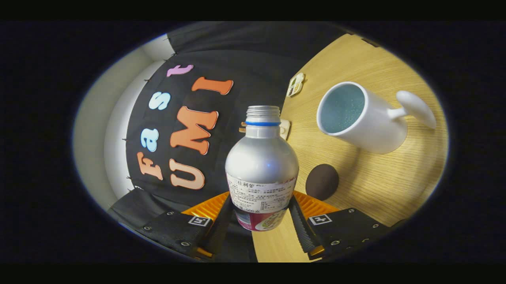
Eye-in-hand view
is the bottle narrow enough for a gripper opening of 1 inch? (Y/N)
N
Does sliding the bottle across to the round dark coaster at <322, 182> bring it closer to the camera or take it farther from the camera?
farther
